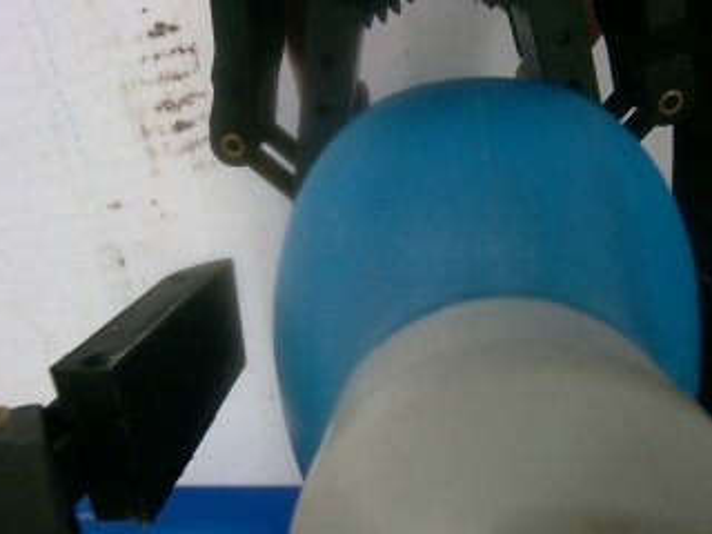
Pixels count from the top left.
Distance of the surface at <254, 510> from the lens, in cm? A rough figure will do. 29
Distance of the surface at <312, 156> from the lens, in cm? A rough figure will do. 11
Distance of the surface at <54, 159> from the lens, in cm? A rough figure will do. 28
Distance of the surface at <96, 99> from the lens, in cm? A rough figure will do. 26
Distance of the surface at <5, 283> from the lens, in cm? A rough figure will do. 30
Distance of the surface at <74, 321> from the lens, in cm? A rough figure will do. 30
